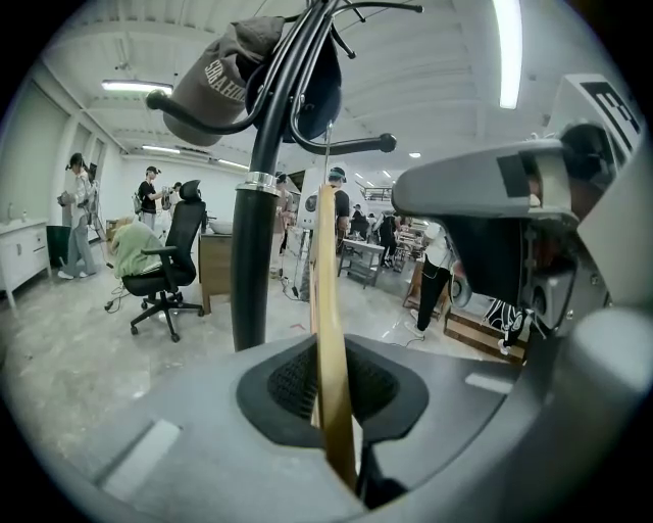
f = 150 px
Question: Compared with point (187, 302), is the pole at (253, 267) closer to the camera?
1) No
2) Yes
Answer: 2

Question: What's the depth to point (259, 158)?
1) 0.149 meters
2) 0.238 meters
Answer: 1

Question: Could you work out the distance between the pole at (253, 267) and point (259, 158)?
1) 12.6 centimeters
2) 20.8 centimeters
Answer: 1

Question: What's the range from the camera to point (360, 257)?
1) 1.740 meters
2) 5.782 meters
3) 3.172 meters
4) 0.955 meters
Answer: 3

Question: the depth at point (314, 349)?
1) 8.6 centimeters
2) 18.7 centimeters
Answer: 1

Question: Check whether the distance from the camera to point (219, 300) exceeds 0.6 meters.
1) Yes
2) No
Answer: 1

